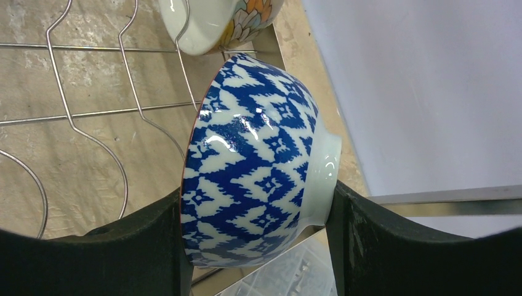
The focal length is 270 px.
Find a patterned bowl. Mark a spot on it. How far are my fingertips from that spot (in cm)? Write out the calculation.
Where the fingertips would meet: at (263, 179), depth ≈ 15.0 cm
Patterned bowl: at (263, 151), depth ≈ 9.9 cm
Forward = object depth - fingertip depth = 9.9 - 15.0 = -5.1 cm
Right of the fingertips ≈ 0.1 cm
Down from the fingertips ≈ -1.6 cm
Total distance = √(forward² + right² + down²) = √((-5.1)² + 0.1² + (-1.6)²) = 5.3 cm
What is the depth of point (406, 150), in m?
0.359
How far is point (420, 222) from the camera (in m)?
0.376
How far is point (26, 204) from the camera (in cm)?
16.6
